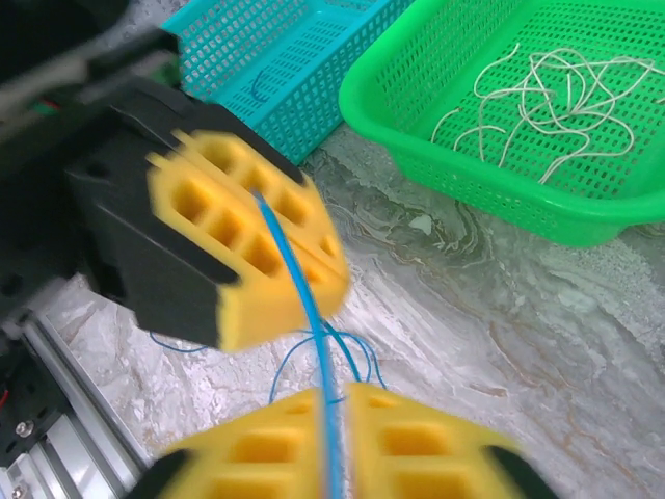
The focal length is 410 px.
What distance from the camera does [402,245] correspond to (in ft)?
1.164

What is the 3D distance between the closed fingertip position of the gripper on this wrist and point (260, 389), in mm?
250

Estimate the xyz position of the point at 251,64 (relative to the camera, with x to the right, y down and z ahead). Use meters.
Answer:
(-0.114, -0.257, 0.561)

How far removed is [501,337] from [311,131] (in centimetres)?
26.5

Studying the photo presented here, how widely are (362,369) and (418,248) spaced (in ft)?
0.368

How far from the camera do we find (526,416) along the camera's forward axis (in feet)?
0.860

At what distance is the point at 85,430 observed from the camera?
0.351m

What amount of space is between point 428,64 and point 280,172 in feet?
1.064

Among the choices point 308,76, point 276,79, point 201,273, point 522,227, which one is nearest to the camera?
point 201,273

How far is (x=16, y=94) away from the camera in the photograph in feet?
0.363

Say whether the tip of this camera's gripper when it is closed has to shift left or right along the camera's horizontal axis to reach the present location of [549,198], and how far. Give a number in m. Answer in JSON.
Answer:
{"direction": "right", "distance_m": 0.122}

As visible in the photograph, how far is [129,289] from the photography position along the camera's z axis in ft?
0.374

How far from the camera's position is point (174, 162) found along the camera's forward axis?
10.6cm

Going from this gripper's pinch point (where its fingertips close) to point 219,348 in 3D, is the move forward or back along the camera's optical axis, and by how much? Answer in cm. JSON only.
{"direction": "forward", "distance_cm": 2.7}

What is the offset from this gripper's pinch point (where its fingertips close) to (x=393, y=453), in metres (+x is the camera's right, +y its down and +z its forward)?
(0.010, 0.001, -0.021)

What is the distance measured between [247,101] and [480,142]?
30.4 cm

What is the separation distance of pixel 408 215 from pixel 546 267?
0.395 ft

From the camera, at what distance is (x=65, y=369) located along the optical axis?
0.391m

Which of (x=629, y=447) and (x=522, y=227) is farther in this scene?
(x=522, y=227)

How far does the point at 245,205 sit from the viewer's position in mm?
110

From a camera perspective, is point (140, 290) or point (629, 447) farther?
point (629, 447)

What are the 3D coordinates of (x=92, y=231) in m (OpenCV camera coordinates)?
(-0.066, -0.005, 0.110)

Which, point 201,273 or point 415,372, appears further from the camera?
point 415,372

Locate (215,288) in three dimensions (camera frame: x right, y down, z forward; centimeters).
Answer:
(-2.9, 0.9, 9.8)

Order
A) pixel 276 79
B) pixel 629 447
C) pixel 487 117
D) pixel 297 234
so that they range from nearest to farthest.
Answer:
pixel 297 234, pixel 629 447, pixel 487 117, pixel 276 79

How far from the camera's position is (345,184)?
410mm

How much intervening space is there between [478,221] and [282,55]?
381 millimetres
